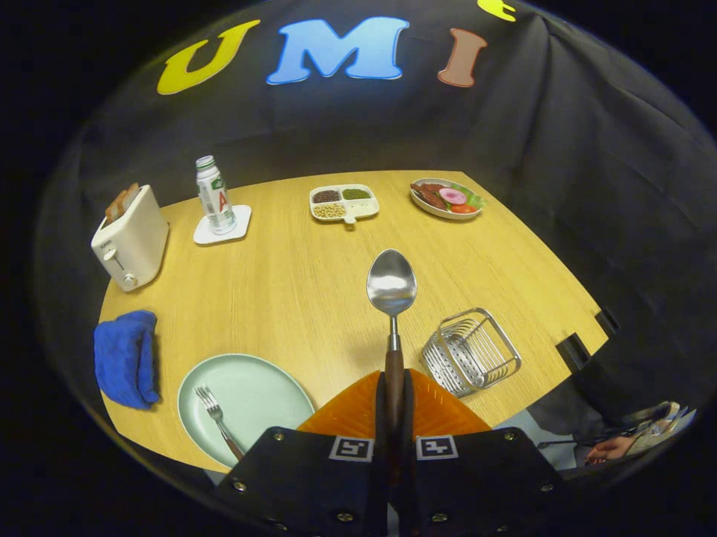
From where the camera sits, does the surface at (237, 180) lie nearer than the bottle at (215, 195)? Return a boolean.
False
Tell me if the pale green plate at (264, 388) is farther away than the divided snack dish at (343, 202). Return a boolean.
False
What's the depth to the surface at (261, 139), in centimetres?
52.8 cm.
